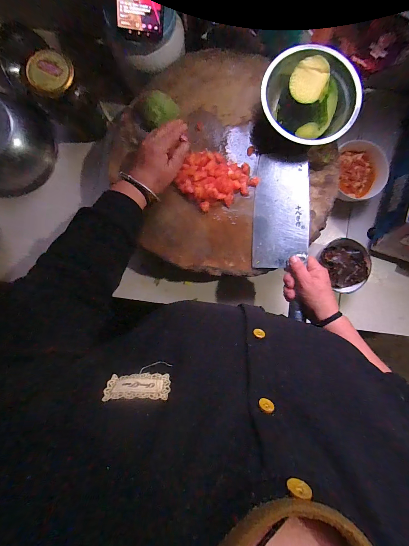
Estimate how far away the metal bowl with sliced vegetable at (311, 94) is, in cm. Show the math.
Edges: (260, 94), (363, 94)
Real span: about 16.9 cm
Span in the image = 363 - 260 = 103 px
Focal length: about 250 px
Depth = focal length * real span / span in the image = 250 * 16.9 / 103 = 41.0 cm
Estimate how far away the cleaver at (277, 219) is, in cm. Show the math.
Edges: (280, 158), (275, 270)
Real span: about 20.3 cm
Span in the image = sqrt((280 - 275)^2 + (270 - 158)^2) = 112 px
Depth = focal length * real span / span in the image = 250 * 20.3 / 112 = 45.3 cm
